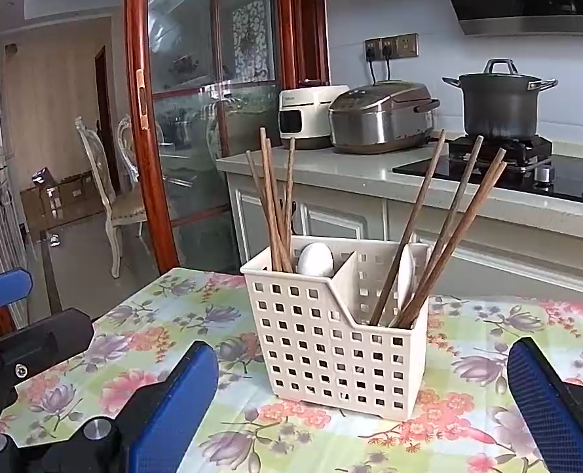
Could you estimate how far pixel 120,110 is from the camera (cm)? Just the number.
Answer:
464
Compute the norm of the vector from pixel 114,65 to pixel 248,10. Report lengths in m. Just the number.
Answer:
3.84
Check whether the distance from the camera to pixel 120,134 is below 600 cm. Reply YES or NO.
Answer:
YES
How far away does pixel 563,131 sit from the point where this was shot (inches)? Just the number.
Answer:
38
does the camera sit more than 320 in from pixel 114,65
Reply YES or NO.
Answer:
NO
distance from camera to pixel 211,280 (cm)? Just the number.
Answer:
68
